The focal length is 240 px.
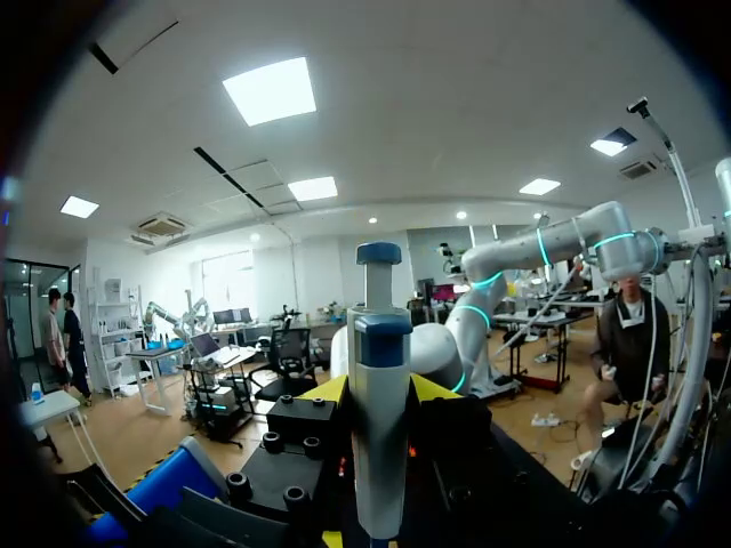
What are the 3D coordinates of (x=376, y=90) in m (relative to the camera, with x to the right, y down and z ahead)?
(-0.003, -1.473, 1.400)

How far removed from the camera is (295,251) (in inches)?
203.31

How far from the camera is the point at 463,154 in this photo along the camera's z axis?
8.123 ft

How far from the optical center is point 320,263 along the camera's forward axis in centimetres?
519.0

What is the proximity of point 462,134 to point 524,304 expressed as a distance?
3.597 m

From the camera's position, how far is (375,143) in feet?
7.141

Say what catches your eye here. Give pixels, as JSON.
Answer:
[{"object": "white pipette", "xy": [379, 458]}]

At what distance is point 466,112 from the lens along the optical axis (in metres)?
1.673

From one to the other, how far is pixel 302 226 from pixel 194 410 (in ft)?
11.548

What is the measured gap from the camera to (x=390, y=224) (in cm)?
493.4

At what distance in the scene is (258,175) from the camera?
7.676 feet

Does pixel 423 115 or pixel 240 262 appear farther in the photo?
pixel 240 262

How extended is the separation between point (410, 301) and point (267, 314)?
10.315 feet

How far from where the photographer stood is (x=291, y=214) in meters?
3.662

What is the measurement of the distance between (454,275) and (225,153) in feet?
8.479

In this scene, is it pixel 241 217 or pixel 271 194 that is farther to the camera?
pixel 241 217

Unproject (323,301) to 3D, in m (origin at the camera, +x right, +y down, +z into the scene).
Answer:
(-1.135, 0.359, 5.126)

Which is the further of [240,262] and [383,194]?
[240,262]
